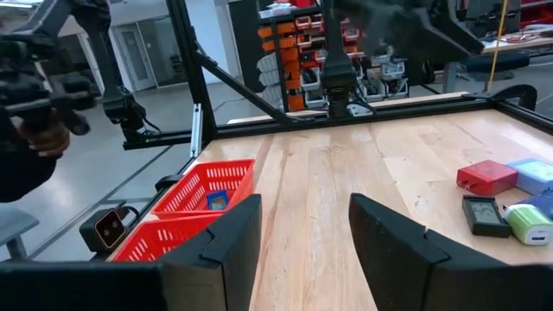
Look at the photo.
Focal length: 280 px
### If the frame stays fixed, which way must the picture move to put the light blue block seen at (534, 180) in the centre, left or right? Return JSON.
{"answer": "left"}

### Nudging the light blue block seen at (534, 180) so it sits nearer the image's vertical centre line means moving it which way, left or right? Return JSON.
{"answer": "left"}

